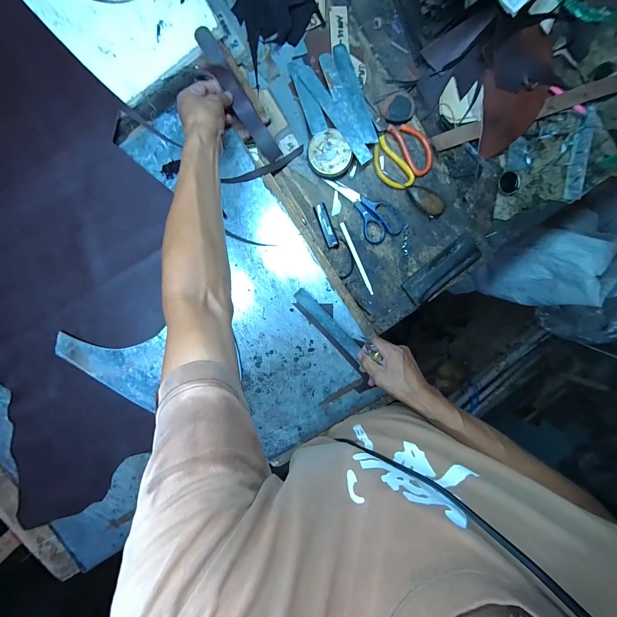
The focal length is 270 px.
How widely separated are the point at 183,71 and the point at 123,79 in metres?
0.09

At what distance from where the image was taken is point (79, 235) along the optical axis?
0.48 metres

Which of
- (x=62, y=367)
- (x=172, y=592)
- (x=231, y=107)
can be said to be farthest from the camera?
(x=62, y=367)

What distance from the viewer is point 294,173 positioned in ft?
1.61

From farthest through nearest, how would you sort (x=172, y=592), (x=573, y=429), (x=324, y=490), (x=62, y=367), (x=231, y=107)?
1. (x=573, y=429)
2. (x=62, y=367)
3. (x=231, y=107)
4. (x=324, y=490)
5. (x=172, y=592)

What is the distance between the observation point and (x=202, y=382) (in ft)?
0.71

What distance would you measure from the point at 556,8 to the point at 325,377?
0.74 m

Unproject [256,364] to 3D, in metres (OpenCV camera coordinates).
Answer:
(-0.099, 0.107, 0.514)

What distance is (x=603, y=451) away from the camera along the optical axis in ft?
3.62

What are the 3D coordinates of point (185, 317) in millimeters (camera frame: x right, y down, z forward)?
(-118, 9, 258)

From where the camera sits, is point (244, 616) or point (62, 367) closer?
point (244, 616)

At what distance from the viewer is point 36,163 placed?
0.46m

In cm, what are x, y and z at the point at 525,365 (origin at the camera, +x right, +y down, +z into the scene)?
(109.4, 28.7, 136.4)

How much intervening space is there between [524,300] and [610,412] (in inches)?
32.51

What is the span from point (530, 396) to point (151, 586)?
165.7 centimetres

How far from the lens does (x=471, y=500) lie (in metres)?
0.26

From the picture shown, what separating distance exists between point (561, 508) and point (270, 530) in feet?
0.83

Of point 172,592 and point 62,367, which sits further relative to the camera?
point 62,367

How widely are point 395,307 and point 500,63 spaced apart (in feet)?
1.49

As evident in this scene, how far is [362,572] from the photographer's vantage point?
166mm

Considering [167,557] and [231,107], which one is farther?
[231,107]

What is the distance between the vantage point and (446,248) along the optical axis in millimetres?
501

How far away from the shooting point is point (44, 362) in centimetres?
51.1
